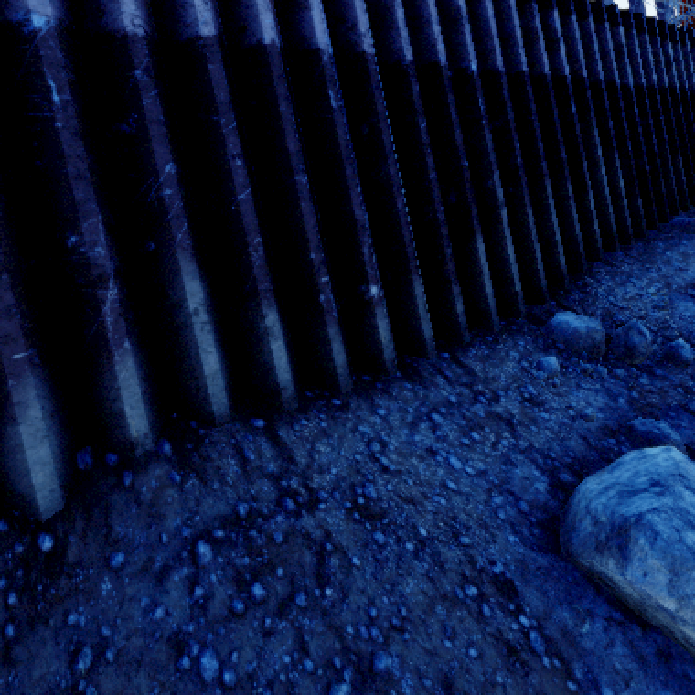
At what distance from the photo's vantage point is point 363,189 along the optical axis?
5008mm

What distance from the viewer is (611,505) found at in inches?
139

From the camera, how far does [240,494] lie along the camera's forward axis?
384cm

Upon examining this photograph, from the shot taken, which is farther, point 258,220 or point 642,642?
point 258,220

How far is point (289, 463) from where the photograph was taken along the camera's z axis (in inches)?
160

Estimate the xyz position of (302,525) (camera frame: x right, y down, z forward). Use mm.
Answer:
(-225, 1023, 3765)

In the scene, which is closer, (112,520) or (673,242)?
(112,520)

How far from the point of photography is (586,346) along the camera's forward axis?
18.6 ft

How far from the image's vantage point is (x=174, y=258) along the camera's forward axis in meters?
3.92

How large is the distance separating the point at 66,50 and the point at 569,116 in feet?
19.1

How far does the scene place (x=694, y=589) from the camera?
290 centimetres

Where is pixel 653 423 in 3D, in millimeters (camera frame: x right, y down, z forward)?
(2635, 648, 4815)

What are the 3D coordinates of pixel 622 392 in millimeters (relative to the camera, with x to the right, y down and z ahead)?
(2594, 418, 5274)

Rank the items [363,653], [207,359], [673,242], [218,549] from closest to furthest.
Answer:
[363,653] < [218,549] < [207,359] < [673,242]

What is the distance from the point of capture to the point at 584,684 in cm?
337

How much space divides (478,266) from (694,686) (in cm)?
369

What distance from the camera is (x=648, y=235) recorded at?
8241 millimetres

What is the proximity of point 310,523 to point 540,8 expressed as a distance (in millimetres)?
6701

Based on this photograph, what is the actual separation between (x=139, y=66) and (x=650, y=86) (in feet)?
27.6

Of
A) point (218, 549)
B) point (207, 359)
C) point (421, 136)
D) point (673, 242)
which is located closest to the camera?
point (218, 549)

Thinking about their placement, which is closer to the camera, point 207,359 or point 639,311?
point 207,359

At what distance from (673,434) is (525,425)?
1263 millimetres

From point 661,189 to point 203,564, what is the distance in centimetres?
857
